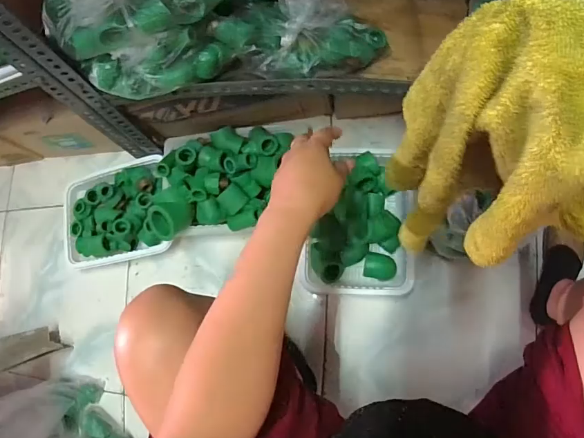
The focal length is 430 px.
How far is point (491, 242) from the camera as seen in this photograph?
0.296 meters

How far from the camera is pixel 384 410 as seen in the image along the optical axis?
400 mm

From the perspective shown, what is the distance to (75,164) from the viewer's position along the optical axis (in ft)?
3.066

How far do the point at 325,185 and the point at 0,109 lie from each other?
2.448 feet

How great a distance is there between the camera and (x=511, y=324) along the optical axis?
70.6cm

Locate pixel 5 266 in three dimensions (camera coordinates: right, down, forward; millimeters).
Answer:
(-740, 95, 920)

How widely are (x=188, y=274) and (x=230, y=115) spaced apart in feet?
1.050

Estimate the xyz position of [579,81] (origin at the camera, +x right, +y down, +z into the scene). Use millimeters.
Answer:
(146, -77, 174)

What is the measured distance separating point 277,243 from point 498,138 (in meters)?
0.182

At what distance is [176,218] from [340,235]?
30.4 cm

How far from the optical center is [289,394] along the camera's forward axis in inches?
15.20

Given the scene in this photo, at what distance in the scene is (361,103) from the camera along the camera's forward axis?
0.781m

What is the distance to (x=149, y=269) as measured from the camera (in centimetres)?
83.8

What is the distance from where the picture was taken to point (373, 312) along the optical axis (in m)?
0.753

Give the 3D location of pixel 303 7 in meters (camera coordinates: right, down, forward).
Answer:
(0.015, -0.272, 0.497)

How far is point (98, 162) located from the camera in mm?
910

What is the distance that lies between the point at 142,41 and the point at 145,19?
3.6 centimetres
